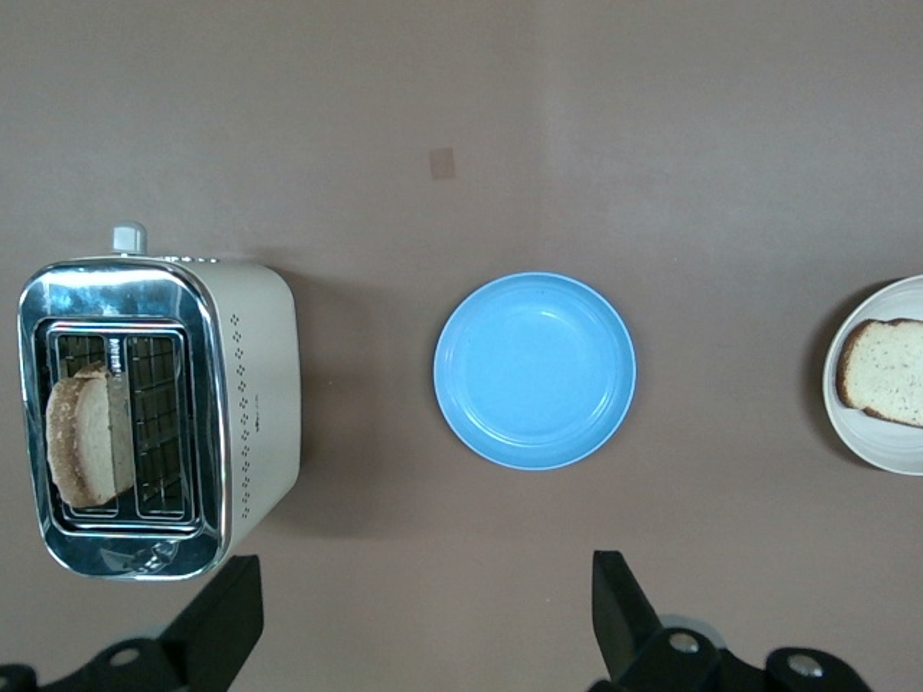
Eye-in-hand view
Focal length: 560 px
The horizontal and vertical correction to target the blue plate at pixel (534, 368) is 7.9 cm right and 1.1 cm up.
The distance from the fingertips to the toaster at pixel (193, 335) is 30.9 cm.
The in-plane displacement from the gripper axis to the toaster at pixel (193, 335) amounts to 18.6 cm left and 5.4 cm up.
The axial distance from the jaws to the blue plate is 40.5 cm.
